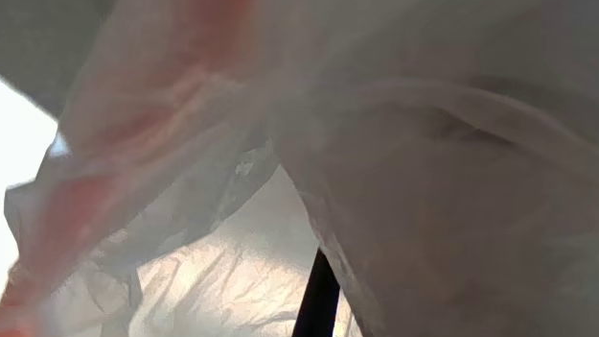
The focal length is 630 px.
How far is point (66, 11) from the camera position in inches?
13.59

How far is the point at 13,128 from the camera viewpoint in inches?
14.34

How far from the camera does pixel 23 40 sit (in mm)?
350

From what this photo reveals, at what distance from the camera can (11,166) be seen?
371 mm
